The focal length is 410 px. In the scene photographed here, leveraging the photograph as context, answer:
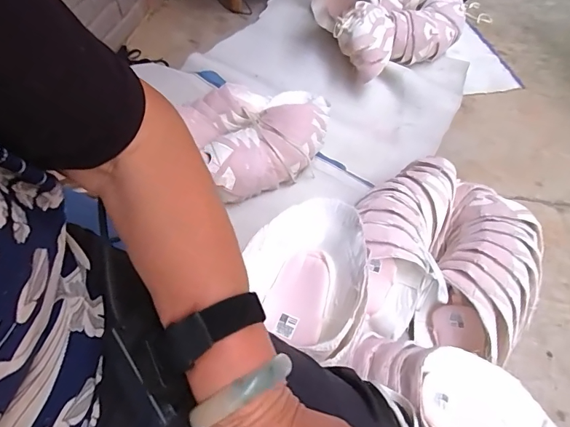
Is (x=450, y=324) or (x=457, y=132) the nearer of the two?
(x=450, y=324)

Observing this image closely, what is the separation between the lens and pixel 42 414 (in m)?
0.268

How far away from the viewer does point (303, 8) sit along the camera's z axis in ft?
4.388

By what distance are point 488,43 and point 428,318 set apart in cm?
104.0

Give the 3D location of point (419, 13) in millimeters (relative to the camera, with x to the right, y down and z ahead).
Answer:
(410, -608, 1146)

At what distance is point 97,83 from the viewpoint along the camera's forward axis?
24.4 cm

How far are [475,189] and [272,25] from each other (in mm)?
925

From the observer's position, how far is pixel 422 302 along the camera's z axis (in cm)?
72.0

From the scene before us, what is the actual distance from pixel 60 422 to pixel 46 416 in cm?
1.1

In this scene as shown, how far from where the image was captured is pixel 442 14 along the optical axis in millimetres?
1129

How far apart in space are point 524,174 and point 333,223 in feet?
2.303

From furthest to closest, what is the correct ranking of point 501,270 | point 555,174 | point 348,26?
point 348,26 → point 555,174 → point 501,270

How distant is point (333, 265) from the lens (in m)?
0.510

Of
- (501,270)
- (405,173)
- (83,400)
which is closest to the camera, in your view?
(83,400)

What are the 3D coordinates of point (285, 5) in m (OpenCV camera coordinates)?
(0.003, -0.738, 1.350)

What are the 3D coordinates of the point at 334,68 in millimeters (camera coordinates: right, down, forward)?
(160, -466, 1235)

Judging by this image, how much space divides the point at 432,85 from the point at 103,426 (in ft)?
3.700

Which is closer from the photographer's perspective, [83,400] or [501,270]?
[83,400]

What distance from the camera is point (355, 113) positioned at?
3.489 feet

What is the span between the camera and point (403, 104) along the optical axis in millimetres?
1094

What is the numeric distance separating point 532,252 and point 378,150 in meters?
0.418

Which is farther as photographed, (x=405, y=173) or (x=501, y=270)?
(x=405, y=173)

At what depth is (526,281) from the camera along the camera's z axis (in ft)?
2.170
